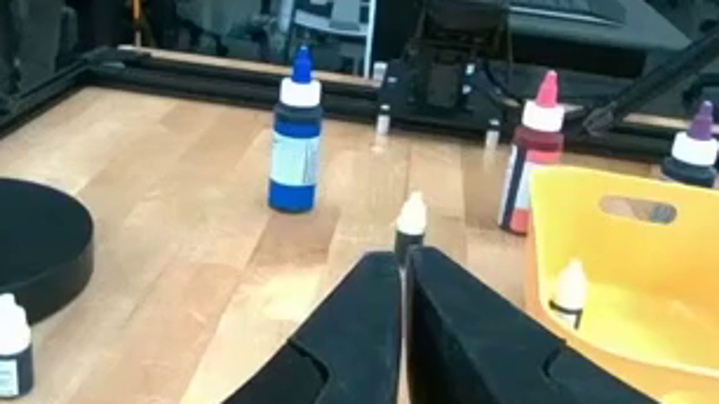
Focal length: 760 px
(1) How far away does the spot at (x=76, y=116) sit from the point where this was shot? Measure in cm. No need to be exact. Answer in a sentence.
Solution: Looking through the camera, the spot at (x=76, y=116) is about 68 cm away.
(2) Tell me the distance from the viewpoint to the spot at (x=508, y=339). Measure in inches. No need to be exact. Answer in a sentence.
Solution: Along the camera's viewing axis, the spot at (x=508, y=339) is 3 in out.
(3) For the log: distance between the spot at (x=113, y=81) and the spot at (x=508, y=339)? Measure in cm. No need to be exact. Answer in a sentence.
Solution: The direct distance between the spot at (x=113, y=81) and the spot at (x=508, y=339) works out to 74 cm.
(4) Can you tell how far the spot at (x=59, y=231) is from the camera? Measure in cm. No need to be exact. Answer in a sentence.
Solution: In this image, the depth of the spot at (x=59, y=231) is roughly 43 cm.
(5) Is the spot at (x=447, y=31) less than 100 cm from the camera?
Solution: Yes
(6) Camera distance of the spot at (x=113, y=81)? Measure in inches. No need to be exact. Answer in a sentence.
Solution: From the viewpoint of this photo, the spot at (x=113, y=81) is 30 in away.
